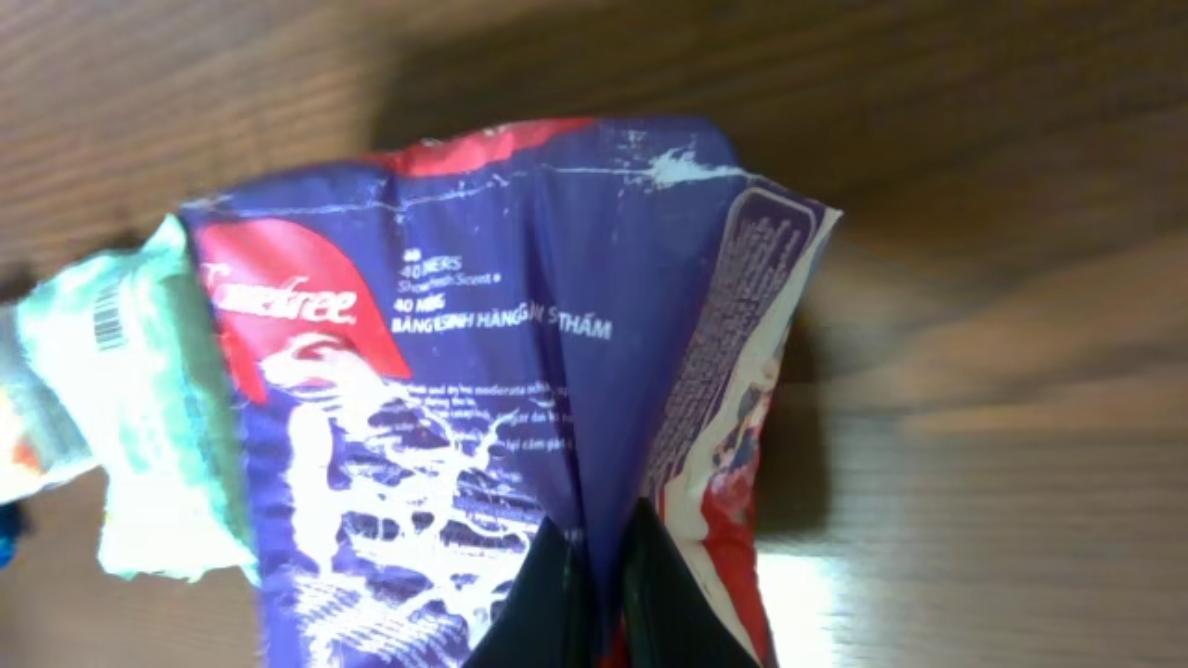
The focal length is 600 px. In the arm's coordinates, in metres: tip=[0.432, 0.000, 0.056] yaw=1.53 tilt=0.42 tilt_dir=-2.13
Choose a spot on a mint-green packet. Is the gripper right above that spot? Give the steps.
Mint-green packet: at (114, 321)
Spot straight below the gripper: (682, 415)
Offset right in the image ≈ -0.178 m
Offset up in the image ≈ 0.015 m
Image right, in the arm's axes = (cos(yaw), sin(yaw)) = (cos(1.53), sin(1.53)) = (0.041, 0.999)
Image up, in the arm's axes = (-sin(yaw), cos(yaw)) = (-0.999, 0.041)
Move = offset right × image right + offset up × image up = -0.178 × (0.041, 0.999) + 0.015 × (-0.999, 0.041) = (-0.022, -0.177) m
Target = tip + move = (0.432, 0.000) + (-0.022, -0.177) = (0.410, -0.177) m
Distance to move = √((-0.022)² + (-0.177)²) = 0.178 m
Lined up (within 0.02 m)? 0.178 ≥ 0.02, so no
